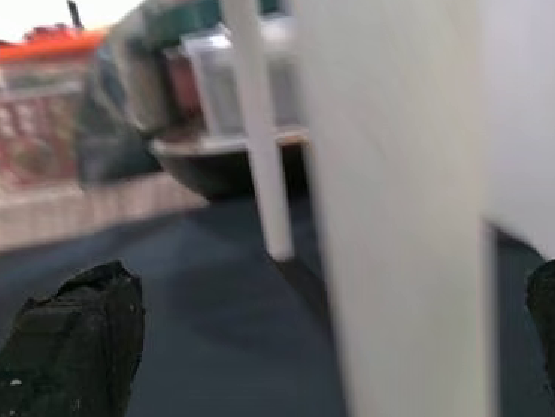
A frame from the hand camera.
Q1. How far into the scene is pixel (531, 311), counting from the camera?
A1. about 10.2 cm

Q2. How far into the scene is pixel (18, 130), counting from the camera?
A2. about 107.8 cm

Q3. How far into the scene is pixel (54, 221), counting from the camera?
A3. about 109.9 cm

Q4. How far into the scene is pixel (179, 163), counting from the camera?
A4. about 83.4 cm

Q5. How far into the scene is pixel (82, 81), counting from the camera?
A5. about 105.3 cm

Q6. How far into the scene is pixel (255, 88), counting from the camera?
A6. about 55.7 cm

